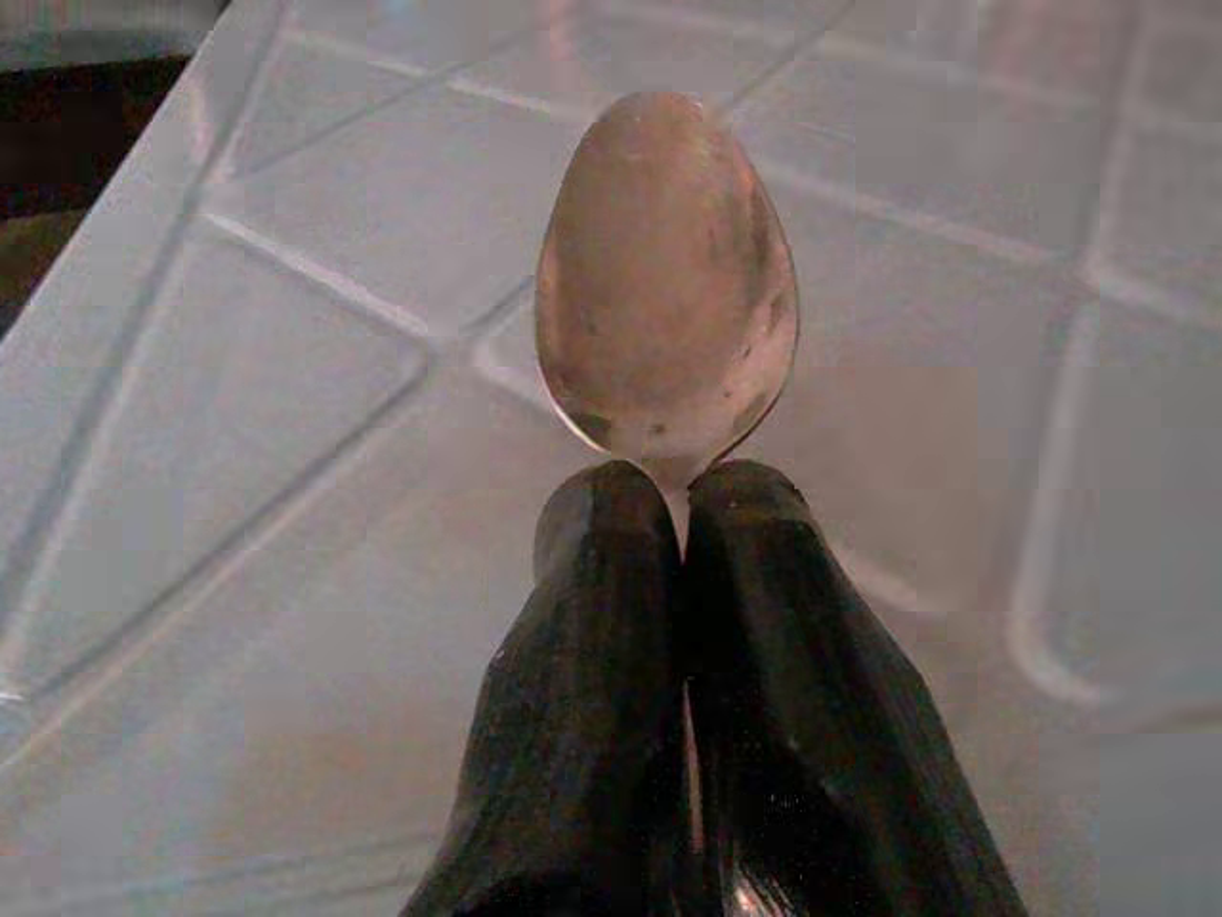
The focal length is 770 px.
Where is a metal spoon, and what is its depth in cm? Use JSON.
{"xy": [669, 295], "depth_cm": 11.3}
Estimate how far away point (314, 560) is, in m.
0.121
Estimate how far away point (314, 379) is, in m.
0.145
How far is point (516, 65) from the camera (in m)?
0.255
